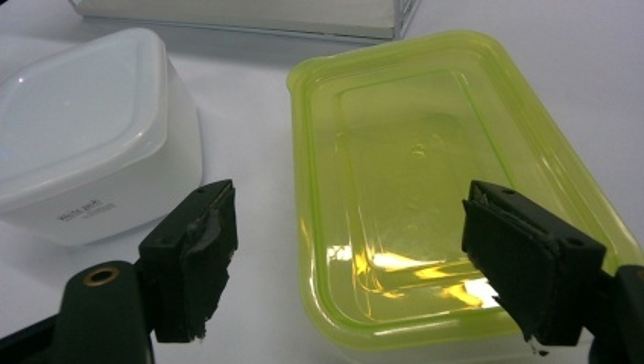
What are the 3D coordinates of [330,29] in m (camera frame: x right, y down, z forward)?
(0.007, -0.125, 0.271)

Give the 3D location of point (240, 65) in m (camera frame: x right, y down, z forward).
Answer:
(-0.070, -0.101, 0.288)

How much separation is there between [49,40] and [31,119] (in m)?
0.28

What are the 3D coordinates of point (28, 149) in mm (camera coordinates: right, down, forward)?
(-154, -17, 172)

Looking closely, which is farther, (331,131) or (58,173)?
(331,131)

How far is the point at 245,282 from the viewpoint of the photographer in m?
0.18

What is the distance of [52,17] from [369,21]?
42.4cm

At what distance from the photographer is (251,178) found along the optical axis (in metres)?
0.22

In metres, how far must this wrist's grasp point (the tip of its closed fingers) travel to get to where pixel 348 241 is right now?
0.07

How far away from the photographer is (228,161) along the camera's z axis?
0.23 meters

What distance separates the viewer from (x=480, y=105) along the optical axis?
0.672 ft

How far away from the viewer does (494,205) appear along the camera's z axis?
0.08 m

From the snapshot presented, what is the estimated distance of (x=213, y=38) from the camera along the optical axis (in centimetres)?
32.0

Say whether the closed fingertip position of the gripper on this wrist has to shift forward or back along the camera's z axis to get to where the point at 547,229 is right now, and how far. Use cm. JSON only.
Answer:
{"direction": "back", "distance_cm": 4.4}

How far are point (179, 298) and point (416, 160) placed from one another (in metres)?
0.16

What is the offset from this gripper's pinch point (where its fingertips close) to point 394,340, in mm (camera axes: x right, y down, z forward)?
(21, 59, 22)

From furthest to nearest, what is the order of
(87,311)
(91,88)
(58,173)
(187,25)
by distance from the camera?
1. (187,25)
2. (91,88)
3. (58,173)
4. (87,311)

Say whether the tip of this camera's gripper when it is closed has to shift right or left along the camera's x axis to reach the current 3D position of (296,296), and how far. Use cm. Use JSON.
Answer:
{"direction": "left", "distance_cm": 2.1}

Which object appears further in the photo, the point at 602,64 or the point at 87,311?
the point at 602,64

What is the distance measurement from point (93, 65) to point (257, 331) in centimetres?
19.0

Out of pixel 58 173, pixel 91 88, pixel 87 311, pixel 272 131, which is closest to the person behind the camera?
pixel 87 311

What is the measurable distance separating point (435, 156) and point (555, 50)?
0.419ft

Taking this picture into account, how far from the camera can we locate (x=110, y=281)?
0.06 m

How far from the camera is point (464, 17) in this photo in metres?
0.27

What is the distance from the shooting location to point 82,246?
0.21 m

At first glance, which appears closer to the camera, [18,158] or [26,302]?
[18,158]

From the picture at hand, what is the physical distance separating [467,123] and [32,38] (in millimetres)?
498
